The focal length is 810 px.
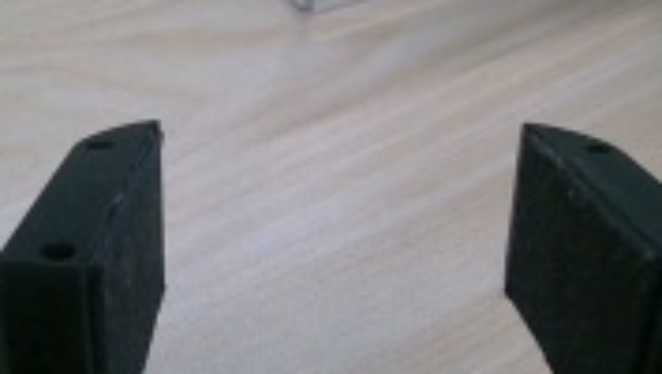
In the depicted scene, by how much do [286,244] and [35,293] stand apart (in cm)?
9.5

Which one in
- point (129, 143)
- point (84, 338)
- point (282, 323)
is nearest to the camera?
point (84, 338)

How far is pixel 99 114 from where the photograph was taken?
17.8 cm

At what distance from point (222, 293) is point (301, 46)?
0.237 feet

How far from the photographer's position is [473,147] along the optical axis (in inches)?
7.58

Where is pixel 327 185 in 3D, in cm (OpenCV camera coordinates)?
(-0.1, 0.0, 17.8)

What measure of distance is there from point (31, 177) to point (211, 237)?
0.129ft

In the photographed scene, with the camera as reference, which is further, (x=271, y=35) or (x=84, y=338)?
(x=271, y=35)

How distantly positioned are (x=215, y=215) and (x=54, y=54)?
58 millimetres

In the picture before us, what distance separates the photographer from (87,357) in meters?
0.076

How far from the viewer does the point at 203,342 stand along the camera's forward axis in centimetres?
15.1

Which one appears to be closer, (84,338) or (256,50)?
(84,338)

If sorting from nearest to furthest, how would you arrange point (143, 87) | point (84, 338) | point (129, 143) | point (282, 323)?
1. point (84, 338)
2. point (129, 143)
3. point (282, 323)
4. point (143, 87)

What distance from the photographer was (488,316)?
166 mm

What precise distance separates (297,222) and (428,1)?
0.083m

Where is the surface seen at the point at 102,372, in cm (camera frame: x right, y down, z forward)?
(-2.2, 1.8, 7.7)

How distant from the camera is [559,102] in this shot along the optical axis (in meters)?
0.207

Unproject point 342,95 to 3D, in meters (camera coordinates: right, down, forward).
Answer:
(0.002, -0.022, 0.195)

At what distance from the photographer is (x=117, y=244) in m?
0.084

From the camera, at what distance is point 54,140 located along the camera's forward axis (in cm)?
17.1

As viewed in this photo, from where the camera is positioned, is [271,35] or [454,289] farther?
[271,35]

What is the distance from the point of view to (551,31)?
223 mm

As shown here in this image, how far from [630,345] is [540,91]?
0.440 feet
